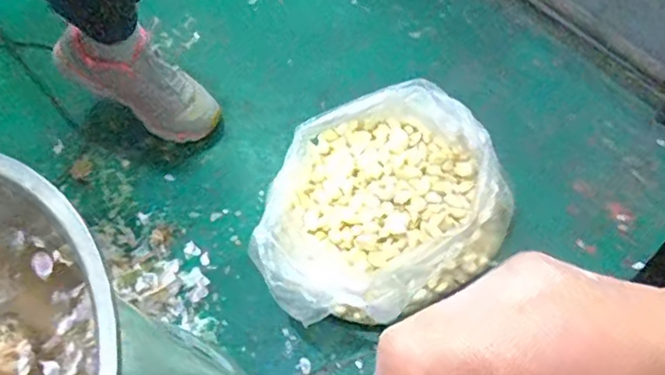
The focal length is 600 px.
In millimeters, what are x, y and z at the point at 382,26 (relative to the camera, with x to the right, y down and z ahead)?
(73, -239, 891)

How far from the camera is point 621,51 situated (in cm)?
71.4

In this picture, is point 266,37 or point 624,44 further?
point 266,37

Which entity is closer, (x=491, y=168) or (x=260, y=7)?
(x=491, y=168)

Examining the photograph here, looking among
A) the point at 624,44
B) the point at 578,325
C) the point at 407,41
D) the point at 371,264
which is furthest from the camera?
the point at 407,41

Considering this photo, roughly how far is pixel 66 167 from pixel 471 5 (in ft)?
1.969

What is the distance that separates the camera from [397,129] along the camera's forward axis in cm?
72.1

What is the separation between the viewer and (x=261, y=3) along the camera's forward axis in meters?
0.913

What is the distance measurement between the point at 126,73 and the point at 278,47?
0.799 feet

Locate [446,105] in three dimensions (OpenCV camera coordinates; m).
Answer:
(0.129, -0.092, 0.678)

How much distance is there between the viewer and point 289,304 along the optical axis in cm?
59.0

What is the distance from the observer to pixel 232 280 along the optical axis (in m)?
0.699

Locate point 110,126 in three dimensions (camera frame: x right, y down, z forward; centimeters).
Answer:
(-30.3, -8.3, 82.1)

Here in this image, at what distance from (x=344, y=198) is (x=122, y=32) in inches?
12.79

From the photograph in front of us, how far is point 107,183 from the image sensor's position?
77.9 centimetres

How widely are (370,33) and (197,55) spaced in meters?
0.255

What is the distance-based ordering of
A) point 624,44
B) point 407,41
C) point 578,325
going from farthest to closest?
point 407,41 > point 624,44 > point 578,325

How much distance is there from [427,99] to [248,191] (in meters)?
0.250

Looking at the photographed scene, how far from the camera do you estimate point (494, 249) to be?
0.668m

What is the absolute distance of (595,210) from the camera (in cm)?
68.9

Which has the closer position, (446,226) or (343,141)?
(446,226)

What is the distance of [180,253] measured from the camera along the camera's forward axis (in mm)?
717

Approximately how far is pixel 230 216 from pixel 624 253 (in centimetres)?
45.6
